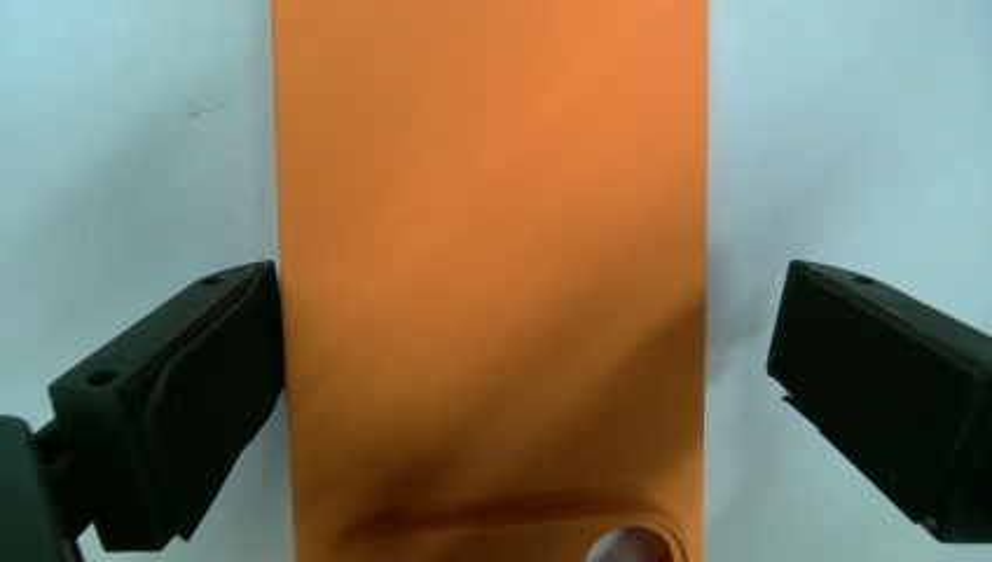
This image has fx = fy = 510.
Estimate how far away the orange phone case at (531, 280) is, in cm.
8.2
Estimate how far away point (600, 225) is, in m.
0.082
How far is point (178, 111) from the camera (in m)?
0.091
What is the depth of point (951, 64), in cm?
11.1
